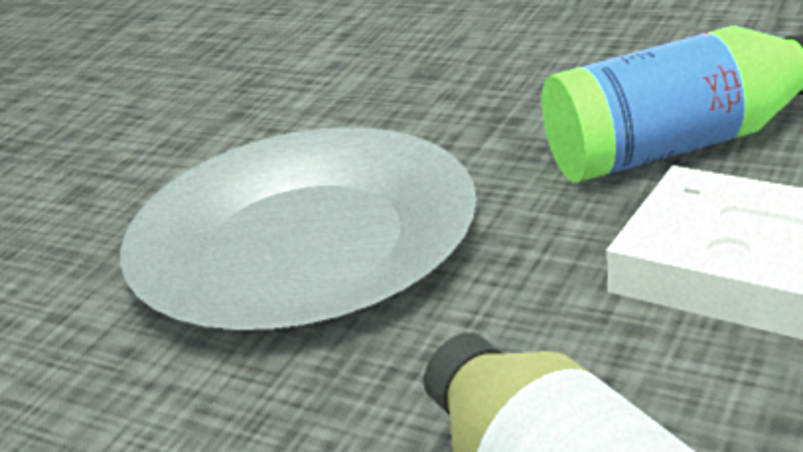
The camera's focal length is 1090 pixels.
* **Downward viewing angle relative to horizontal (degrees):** 33
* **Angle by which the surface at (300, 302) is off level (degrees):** 20
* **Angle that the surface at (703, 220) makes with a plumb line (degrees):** 90
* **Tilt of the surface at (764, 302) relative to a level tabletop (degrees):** 90
